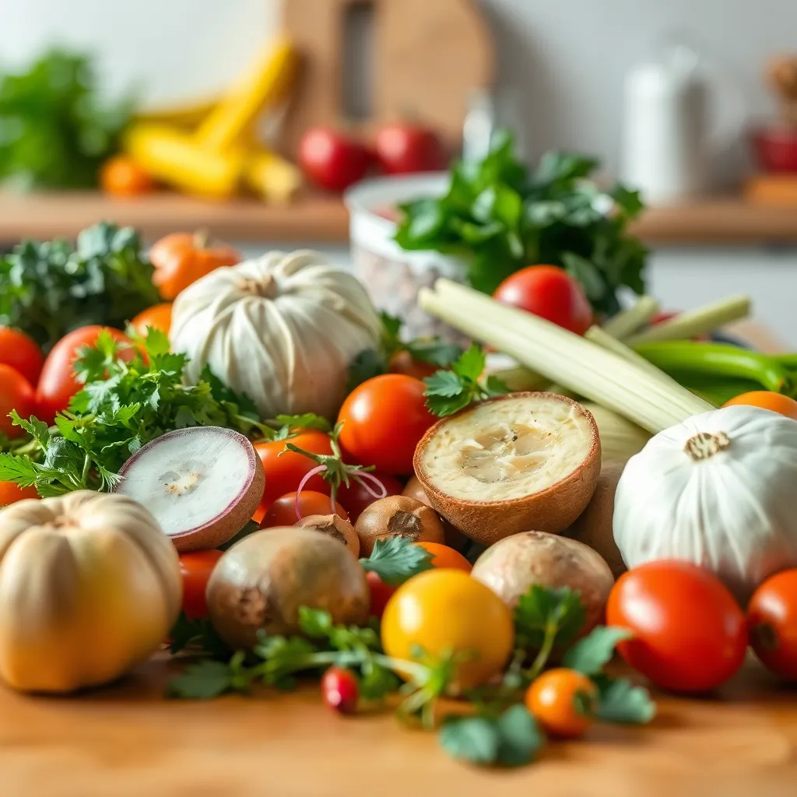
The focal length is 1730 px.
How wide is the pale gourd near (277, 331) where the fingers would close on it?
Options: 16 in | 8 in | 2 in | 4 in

4 in

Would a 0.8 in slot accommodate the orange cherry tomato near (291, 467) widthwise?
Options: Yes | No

No

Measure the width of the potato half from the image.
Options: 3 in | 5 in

3 in

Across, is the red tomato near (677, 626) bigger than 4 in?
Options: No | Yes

No

